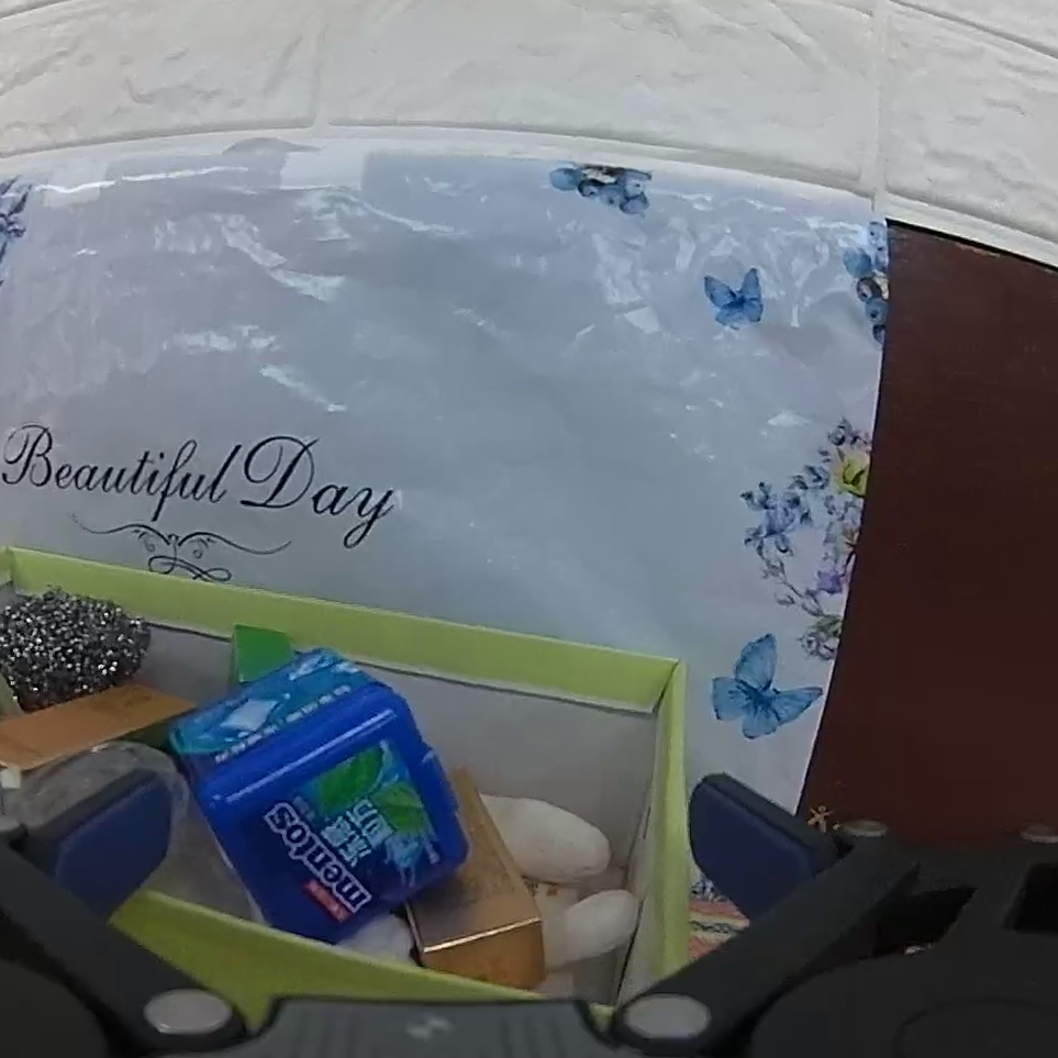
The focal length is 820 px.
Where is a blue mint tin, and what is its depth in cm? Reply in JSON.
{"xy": [323, 791], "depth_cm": 17.9}
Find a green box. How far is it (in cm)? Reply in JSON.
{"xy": [579, 727], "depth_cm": 26.7}
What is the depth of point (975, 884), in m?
0.070
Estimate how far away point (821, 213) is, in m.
0.216
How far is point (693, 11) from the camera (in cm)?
22.1
